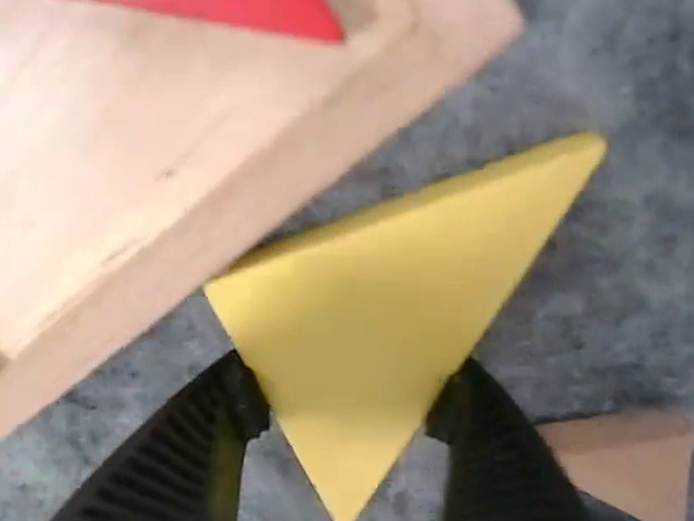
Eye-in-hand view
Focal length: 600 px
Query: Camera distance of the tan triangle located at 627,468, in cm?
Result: 11.9
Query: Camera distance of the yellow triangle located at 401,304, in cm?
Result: 10.4
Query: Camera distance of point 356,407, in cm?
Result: 11.5
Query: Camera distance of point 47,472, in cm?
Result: 13.3
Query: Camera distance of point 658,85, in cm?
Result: 9.5
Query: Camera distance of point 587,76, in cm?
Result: 9.5
